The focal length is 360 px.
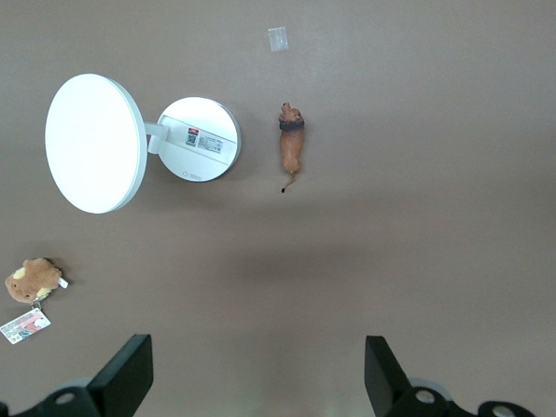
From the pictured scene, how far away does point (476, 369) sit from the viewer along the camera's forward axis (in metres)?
0.599

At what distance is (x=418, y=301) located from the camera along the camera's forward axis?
577 mm

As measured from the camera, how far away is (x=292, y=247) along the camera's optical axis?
56.8 centimetres

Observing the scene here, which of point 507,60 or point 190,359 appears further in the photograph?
point 190,359

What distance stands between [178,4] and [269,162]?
250 mm

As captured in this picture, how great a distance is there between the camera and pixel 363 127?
520 mm

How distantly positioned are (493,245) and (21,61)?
754 mm

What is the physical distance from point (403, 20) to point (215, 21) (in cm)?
25.6

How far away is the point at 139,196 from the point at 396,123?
15.79 inches

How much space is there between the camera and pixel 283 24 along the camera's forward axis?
0.493 metres

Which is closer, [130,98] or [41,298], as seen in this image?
[130,98]

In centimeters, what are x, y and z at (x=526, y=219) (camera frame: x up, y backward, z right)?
(-1.7, -53.7, 37.6)

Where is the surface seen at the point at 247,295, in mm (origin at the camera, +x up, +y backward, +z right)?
(-142, -591, -49)

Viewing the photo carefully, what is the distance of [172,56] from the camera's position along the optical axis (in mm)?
511

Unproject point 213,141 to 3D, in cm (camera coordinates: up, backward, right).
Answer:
(9.4, -50.8, -9.1)

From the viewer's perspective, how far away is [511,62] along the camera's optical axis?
1.600ft

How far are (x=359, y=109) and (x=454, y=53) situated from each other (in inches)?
5.80

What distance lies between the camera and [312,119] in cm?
52.1

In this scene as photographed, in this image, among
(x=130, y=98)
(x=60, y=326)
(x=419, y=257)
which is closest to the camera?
(x=130, y=98)

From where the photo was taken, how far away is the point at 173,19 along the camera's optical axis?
19.66 inches

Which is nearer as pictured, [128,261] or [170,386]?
[128,261]

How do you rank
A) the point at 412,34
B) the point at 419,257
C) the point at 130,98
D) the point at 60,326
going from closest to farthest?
the point at 130,98 → the point at 412,34 → the point at 419,257 → the point at 60,326

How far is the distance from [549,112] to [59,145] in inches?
24.07
